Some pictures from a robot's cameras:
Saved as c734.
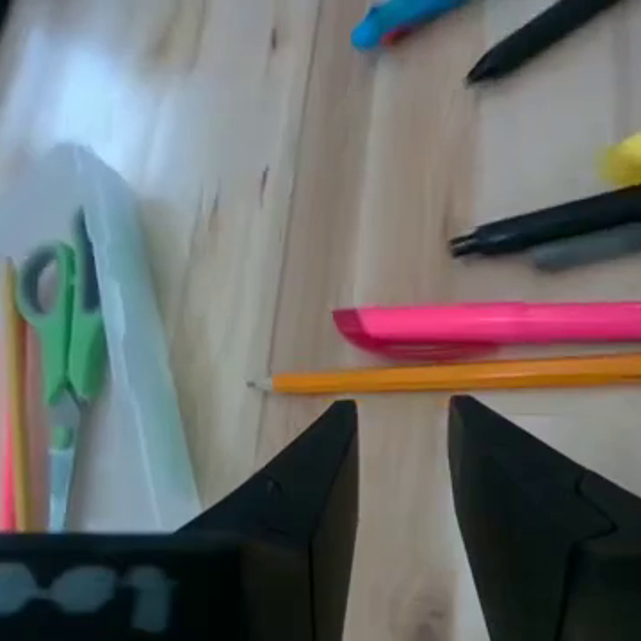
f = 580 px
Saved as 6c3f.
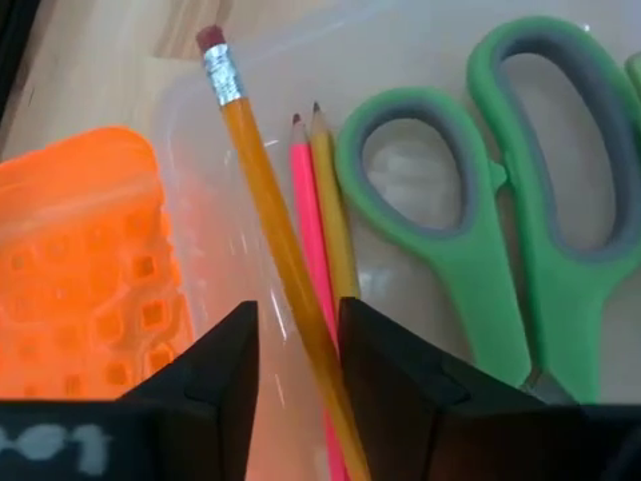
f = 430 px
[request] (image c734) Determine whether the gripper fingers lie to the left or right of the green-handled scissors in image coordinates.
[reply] right
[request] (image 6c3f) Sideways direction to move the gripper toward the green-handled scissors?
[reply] right
